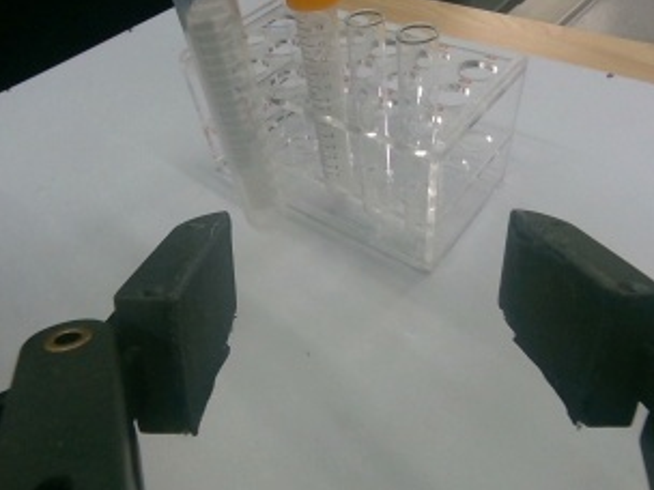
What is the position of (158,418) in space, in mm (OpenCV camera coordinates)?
(-27, 27, 74)

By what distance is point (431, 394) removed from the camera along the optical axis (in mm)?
185

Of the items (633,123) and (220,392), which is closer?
(220,392)

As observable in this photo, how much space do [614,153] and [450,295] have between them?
0.142m

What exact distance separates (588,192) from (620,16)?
6.688ft

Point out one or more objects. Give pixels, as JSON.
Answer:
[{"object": "clear rack", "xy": [418, 173]}, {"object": "hanging tube", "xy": [229, 102]}]

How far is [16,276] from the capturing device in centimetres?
25.3

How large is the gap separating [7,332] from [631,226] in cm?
31.2

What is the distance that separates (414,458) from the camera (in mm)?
170

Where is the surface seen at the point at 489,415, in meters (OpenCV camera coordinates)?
(0.062, 0.066, 0.177)

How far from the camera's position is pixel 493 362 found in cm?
19.1

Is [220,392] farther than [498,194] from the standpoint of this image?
No

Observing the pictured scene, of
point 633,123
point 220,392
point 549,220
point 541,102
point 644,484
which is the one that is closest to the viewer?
point 549,220

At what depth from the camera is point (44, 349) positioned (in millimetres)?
66

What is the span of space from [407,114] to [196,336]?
0.144 metres

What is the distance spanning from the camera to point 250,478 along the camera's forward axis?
0.172 meters

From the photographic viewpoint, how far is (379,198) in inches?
8.69

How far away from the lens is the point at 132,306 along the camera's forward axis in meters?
0.070
